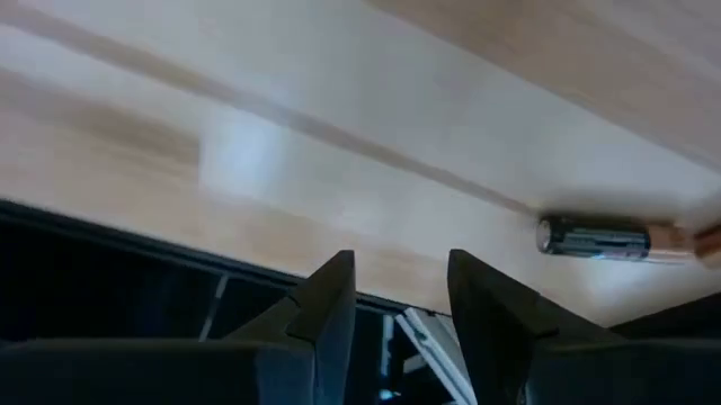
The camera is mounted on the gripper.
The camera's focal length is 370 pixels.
[INFO] the battery est. width: 0.7 inches.
[INFO] the battery major axis length: 2.4 inches.
